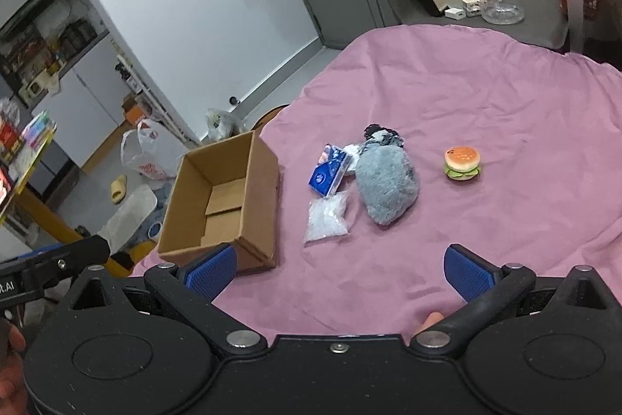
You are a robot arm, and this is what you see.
- Seen from the wrist camera, is moving the blue tissue pack toward the cardboard box at (227, 183) a move to the right or to the left?
- left
- To end up at the plush hamburger, should the blue tissue pack be nudged left or right?
- right
- Quick one: is the cardboard box at (227, 183) farther from the lens than the plush hamburger, or closer?
- farther
